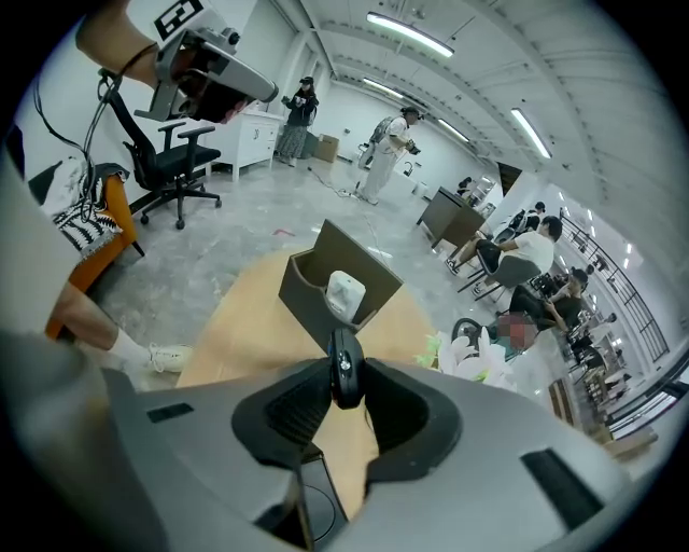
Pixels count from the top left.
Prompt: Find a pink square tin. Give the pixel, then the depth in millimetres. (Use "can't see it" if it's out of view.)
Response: can't see it

